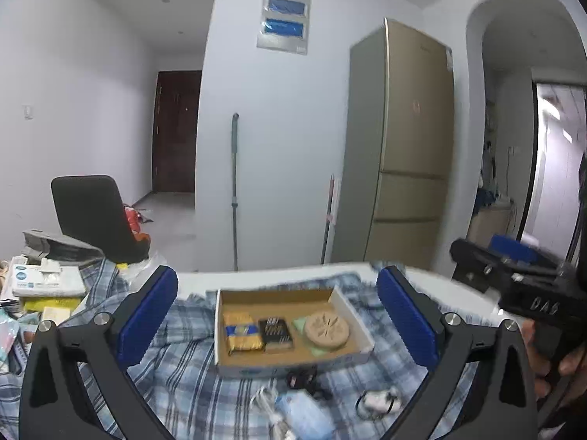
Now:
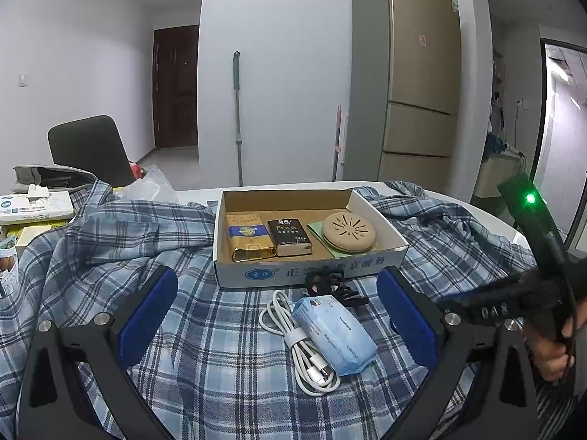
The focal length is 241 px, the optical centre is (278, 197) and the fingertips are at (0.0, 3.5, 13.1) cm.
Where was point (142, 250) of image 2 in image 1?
[154, 342]
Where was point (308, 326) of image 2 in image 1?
[285, 415]
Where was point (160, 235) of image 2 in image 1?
[168, 329]
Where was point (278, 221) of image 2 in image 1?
[267, 321]
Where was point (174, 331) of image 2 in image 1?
[187, 411]
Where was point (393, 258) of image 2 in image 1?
[360, 357]
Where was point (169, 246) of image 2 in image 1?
[177, 340]
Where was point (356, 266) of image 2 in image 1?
[328, 364]
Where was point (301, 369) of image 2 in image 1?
out of view
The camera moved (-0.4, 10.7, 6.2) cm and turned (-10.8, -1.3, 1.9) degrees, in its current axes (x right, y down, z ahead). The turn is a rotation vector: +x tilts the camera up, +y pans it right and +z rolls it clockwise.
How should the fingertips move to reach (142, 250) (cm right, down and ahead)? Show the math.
Same point in image 1: (154, 342)
Lens distortion: too large to triangulate
Depth ≈ 26.8 cm
Right of the camera ≈ -17.4 cm
Down from the camera ≈ 6.7 cm
From the fingertips = (right, down, depth) − fingertips = (-17.4, 6.7, 26.8) − (0.0, 3.5, 13.1) = (-17.4, 3.2, 13.7) cm
Between the fingers? no
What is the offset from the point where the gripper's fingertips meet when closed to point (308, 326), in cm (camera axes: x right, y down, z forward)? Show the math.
Same point in image 1: (285, 415)
Lens distortion: too large to triangulate
Depth ≈ 17.6 cm
Right of the camera ≈ 2.5 cm
Down from the camera ≈ 10.6 cm
From the fingertips = (right, down, depth) − fingertips = (2.5, 10.6, 17.6) − (0.0, 3.5, 13.1) = (2.5, 7.1, 4.5) cm
Between the fingers? no
